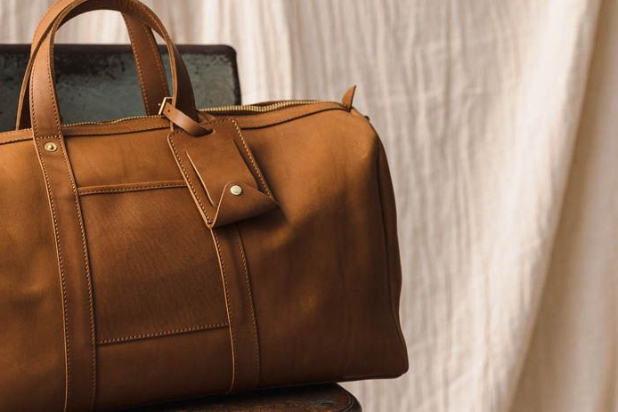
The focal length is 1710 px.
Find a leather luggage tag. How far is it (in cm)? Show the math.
Location: (222, 173)
Opposite edges: (178, 130), (251, 216)
Apparent size = √((251 - 178)² + (216 - 130)²) = 113 px
Actual size ≈ 10.1 cm
Depth = focal length · actual size / apparent size = 1710 · 10.1 / 113 = 152.8 cm
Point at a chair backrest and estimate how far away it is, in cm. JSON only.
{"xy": [79, 83], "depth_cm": 179.8}
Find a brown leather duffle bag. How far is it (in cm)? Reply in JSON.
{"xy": [109, 254], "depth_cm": 147.4}
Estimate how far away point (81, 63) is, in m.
1.799
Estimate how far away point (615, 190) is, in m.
2.357
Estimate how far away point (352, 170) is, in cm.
158.2
